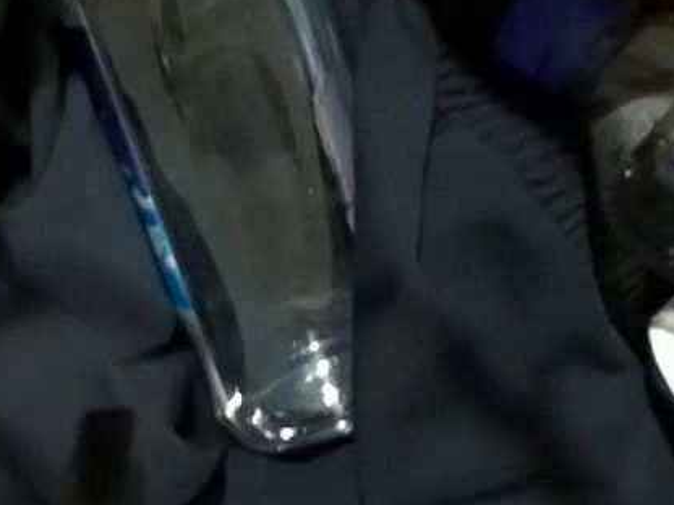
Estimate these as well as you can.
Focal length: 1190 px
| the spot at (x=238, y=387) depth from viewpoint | 310mm |
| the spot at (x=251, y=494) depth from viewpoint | 305mm |
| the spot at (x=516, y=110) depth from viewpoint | 313mm |
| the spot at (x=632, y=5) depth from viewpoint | 301mm |
